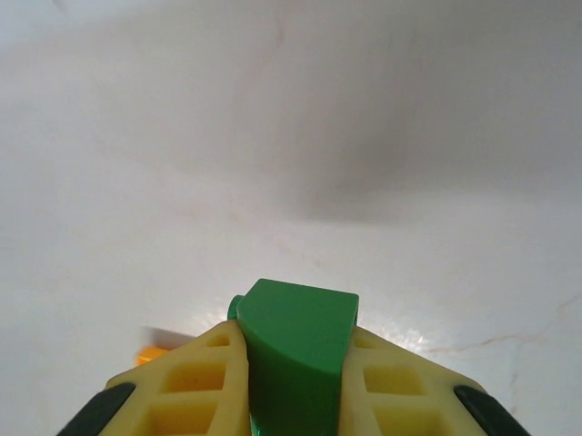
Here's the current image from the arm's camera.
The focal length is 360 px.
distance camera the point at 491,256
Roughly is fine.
It's roughly 0.14m from the lens.
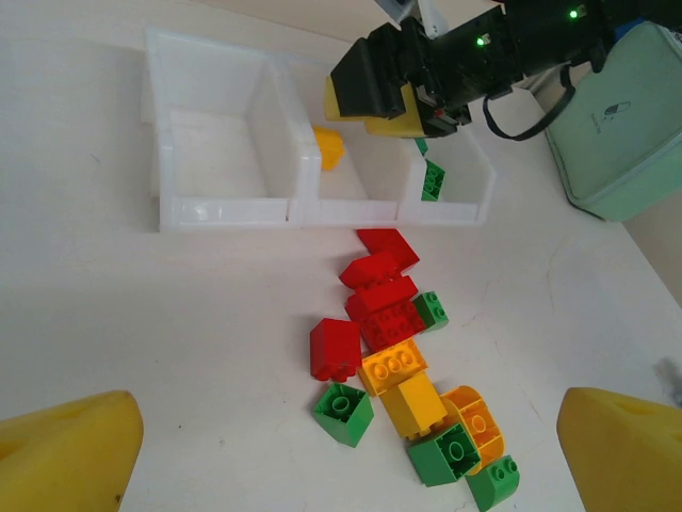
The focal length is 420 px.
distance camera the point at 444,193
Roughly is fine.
It's roughly 0.54m from the lens.
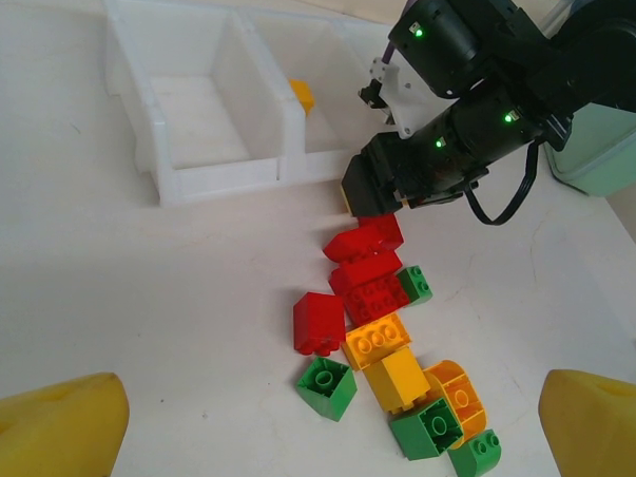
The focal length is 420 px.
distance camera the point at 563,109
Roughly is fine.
It's roughly 0.25m from the lens.
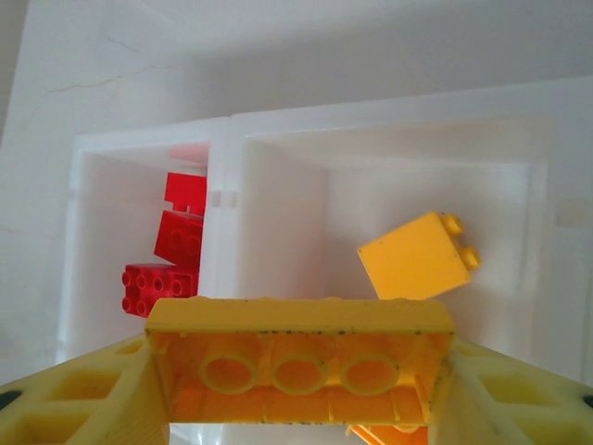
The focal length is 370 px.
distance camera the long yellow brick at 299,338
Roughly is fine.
It's roughly 0.08m from the lens.
